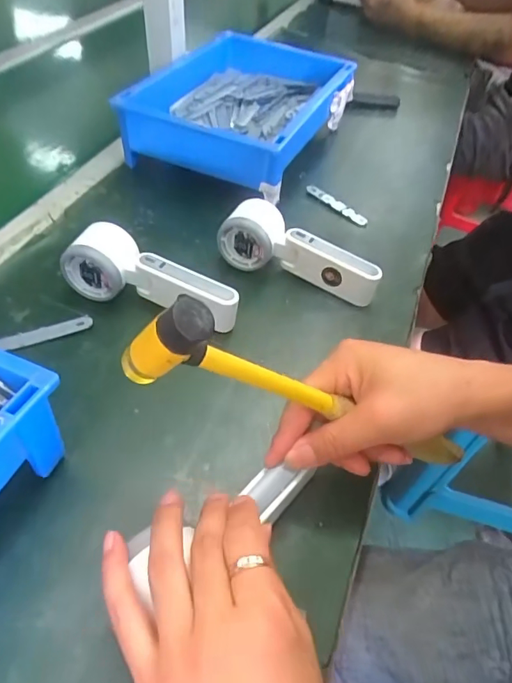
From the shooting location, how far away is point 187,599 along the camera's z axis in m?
0.219

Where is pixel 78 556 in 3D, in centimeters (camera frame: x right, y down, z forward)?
(-11.8, 14.3, 30.8)

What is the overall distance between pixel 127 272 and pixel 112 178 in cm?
20.3

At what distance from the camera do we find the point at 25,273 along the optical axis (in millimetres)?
479

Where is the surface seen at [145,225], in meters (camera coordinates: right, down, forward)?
(-0.128, -0.134, 0.556)

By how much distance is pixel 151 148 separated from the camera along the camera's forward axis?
57.8 cm

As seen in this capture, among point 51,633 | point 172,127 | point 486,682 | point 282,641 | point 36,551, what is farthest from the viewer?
point 172,127

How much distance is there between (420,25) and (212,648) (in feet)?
4.413

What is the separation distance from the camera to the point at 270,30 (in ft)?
3.664

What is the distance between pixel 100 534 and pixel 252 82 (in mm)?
688

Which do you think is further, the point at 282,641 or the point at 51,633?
the point at 51,633

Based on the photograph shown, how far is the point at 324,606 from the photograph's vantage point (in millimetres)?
300

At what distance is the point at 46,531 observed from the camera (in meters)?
0.316

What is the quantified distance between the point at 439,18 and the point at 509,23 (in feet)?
0.570

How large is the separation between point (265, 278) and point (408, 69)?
81.4 cm

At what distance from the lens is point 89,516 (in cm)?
32.5

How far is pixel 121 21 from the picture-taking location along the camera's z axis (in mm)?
1376

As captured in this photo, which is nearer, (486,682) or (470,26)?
(486,682)

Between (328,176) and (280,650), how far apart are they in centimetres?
60.1

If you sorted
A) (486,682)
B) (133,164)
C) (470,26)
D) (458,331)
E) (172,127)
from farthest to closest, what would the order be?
(470,26) → (458,331) → (133,164) → (172,127) → (486,682)

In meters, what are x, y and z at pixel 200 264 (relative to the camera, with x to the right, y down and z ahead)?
(-0.060, -0.082, 0.519)

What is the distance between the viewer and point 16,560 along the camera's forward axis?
303 mm

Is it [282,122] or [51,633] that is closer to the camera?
[51,633]
